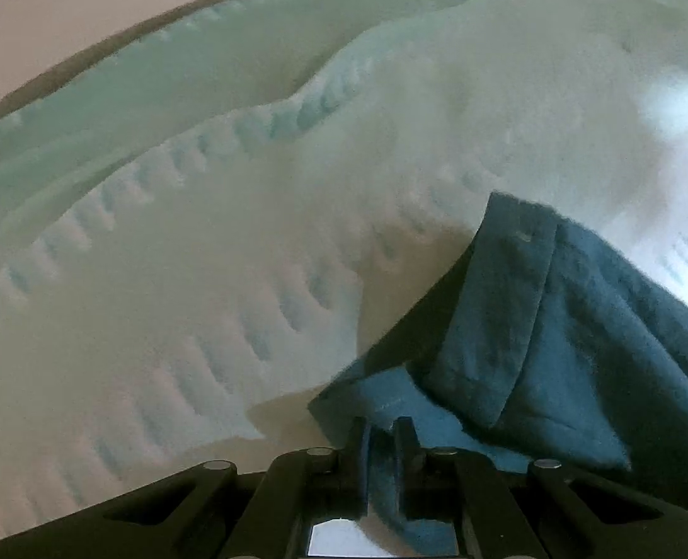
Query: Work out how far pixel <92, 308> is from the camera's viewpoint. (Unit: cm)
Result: 23
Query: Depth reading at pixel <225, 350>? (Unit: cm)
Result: 23
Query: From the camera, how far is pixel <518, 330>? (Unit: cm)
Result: 19
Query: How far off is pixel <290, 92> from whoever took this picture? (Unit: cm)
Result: 32
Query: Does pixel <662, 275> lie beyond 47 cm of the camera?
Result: No.
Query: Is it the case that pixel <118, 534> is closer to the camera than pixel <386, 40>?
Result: Yes.
